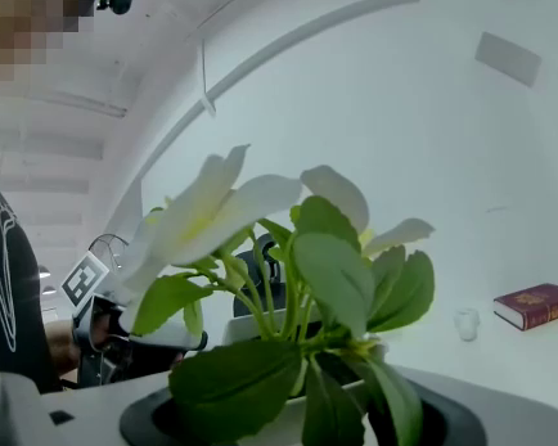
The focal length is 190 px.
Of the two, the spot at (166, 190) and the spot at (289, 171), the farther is the spot at (166, 190).
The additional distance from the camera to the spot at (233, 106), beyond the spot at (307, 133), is 9.7 inches.
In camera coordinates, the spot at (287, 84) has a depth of 32.5 inches.
